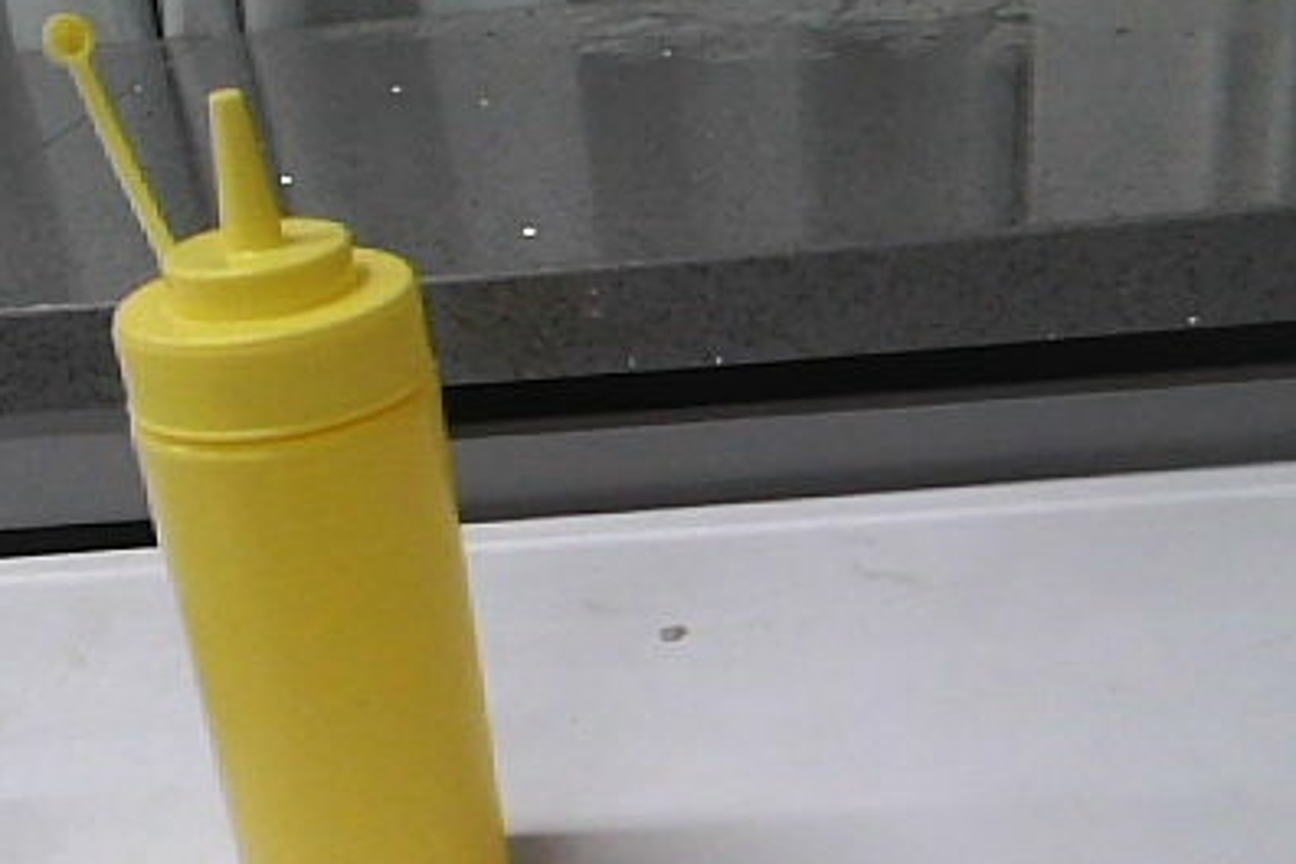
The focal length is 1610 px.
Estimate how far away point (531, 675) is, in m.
0.50
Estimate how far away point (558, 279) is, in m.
0.55
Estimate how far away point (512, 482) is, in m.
0.60
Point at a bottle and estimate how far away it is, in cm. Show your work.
Location: (279, 364)
Endpoints: (157, 526), (451, 460)
Apparent size = √((451 - 157)² + (526 - 460)²) = 301 px
Actual size ≈ 6.1 cm
Depth = focal length × actual size / apparent size = 1610 × 6.1 / 301 = 32.6 cm
